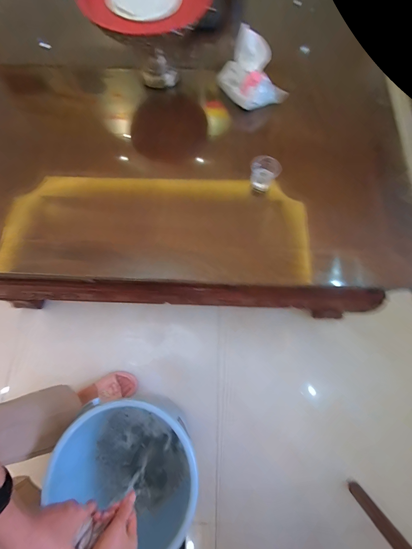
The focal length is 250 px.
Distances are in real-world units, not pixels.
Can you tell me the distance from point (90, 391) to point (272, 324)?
2.455ft

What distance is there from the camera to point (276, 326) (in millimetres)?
1039

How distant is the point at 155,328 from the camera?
1.105m

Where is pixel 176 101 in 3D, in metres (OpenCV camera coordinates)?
(-0.091, -0.534, 0.768)

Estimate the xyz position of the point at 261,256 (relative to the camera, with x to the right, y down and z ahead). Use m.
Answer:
(0.128, -0.041, 0.575)

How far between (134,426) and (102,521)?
1.206 ft

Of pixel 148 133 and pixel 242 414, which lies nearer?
pixel 148 133

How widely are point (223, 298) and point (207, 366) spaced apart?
0.427 metres

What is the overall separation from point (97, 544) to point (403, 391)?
1.135 meters

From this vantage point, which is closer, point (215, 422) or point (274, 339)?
point (215, 422)

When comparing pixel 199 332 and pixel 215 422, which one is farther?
pixel 199 332

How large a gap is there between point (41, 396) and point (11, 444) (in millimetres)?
172

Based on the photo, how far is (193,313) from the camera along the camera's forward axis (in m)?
1.076

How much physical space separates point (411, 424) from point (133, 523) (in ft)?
3.454

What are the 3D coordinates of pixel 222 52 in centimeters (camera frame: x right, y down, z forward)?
(6.8, -93.8, 105.2)

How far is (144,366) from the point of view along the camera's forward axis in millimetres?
1069

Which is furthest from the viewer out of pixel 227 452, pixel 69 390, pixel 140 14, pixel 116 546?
pixel 227 452

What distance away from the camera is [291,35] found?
0.934m

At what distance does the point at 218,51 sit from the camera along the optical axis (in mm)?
1049

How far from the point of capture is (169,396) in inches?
40.70

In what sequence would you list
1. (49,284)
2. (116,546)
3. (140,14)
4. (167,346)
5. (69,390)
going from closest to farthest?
1. (116,546)
2. (140,14)
3. (49,284)
4. (69,390)
5. (167,346)

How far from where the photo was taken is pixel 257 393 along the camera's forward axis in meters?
0.991

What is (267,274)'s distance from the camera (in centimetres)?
56.4
